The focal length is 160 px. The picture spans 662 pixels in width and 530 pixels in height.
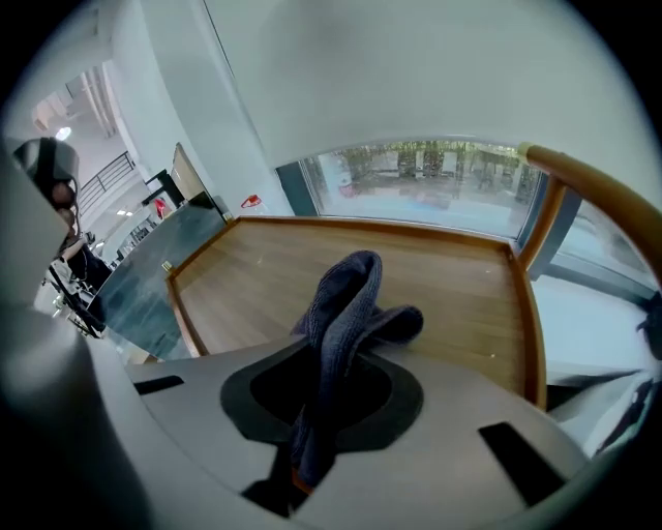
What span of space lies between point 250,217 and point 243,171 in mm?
204

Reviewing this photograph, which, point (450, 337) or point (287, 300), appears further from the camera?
point (287, 300)

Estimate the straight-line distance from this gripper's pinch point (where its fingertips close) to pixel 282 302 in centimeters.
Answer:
9.9

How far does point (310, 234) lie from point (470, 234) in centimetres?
25.2

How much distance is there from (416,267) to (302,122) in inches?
17.65

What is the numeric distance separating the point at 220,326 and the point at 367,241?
0.808ft

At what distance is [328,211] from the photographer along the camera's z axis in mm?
822

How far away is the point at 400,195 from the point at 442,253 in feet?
2.212

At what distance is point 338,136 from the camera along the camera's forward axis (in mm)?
324

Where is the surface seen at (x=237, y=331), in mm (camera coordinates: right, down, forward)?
(-119, 94, 170)

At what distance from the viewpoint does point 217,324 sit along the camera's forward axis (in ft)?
0.605

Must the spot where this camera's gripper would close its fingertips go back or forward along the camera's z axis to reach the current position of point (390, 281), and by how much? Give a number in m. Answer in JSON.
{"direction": "forward", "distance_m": 0.064}

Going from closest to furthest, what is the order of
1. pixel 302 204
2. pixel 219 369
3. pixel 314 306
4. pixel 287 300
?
1. pixel 219 369
2. pixel 314 306
3. pixel 287 300
4. pixel 302 204

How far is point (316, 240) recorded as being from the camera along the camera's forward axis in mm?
266

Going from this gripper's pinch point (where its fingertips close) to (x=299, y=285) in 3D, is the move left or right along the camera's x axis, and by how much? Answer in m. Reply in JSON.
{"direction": "left", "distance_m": 0.035}

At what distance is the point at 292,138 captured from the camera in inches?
15.15

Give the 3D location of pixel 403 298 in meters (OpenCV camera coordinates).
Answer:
(0.076, 0.042, 0.151)

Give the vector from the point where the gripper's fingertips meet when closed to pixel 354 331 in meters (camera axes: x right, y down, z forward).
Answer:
(0.020, -0.013, -0.027)

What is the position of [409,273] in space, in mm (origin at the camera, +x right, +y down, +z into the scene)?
(91, 18, 170)

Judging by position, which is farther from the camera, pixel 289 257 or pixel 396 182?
pixel 396 182

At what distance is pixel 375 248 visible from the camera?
0.212 metres

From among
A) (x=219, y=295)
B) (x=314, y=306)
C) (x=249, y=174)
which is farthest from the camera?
(x=249, y=174)

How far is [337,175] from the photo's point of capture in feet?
2.733

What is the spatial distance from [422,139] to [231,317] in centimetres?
46.1

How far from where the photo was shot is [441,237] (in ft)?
0.614

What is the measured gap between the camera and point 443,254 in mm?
173

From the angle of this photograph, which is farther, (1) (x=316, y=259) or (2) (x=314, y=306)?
(1) (x=316, y=259)
